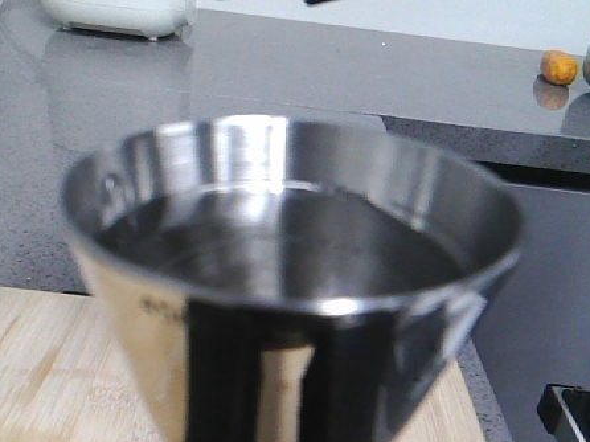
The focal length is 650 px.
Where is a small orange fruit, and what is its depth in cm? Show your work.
Pixel: (558, 65)
Edge pixels: (559, 50), (559, 85)
Size in the image = 85 - 50 = 35 px
Actual size: about 5.6 cm
Distance = focal length * actual size / size in the image = 650 * 5.6 / 35 = 104.0 cm
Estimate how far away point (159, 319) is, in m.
0.063
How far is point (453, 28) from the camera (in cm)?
123.0
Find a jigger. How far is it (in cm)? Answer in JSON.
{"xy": [291, 266], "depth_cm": 11.3}
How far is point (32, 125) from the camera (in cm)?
57.5
